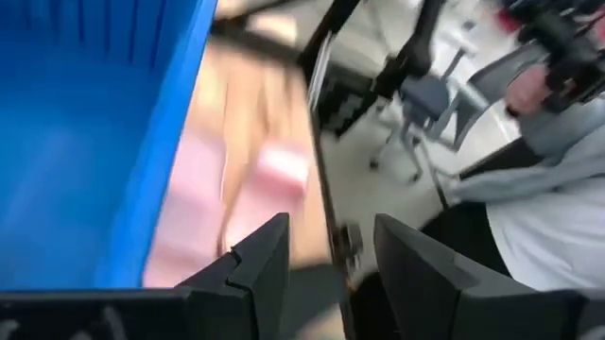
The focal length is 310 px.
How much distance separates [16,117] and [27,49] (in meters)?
0.112

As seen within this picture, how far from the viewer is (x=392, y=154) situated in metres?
2.293

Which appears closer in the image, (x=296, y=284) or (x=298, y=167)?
(x=296, y=284)

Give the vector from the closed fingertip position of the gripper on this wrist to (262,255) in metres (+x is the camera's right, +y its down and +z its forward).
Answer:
(-0.020, 0.000, -0.038)

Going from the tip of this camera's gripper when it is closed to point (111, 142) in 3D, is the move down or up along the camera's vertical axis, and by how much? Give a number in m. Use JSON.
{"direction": "up", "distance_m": 0.060}

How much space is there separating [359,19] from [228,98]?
124.49 inches

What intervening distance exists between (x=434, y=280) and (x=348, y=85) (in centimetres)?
75.1

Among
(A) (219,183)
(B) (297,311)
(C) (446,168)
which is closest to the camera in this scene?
(B) (297,311)

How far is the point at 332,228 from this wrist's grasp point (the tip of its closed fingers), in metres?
0.414

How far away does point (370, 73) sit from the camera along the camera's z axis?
0.841 metres

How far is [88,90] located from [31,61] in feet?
0.238

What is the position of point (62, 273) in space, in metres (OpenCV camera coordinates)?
(-0.252, 0.104, 0.314)

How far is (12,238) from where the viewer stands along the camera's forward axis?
1.010ft

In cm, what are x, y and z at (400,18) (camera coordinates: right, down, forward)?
(120.7, -196.5, 386.0)

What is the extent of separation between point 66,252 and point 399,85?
76.2cm

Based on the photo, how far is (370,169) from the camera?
2.079m

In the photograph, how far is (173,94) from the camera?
0.259 m

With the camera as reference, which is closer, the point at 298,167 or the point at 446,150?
the point at 298,167

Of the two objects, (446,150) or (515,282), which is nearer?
(515,282)

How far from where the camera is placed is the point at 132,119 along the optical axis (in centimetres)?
43.3

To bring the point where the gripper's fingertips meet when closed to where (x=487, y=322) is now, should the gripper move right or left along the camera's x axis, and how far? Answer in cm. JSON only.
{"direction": "right", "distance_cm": 2.0}

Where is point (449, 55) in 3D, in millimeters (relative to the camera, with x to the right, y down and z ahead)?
(976, -797, 2056)

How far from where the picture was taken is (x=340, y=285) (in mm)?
448

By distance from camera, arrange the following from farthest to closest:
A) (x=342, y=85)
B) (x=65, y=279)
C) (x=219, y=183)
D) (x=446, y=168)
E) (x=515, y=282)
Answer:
(x=446, y=168), (x=342, y=85), (x=219, y=183), (x=65, y=279), (x=515, y=282)

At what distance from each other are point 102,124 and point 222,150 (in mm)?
165

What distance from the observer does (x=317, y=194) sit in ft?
1.796

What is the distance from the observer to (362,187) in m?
1.955
